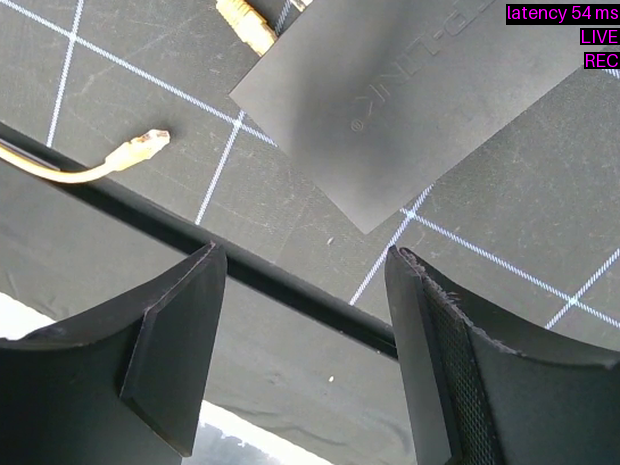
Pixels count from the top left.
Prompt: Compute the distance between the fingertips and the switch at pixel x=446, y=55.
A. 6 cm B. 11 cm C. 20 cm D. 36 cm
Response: B

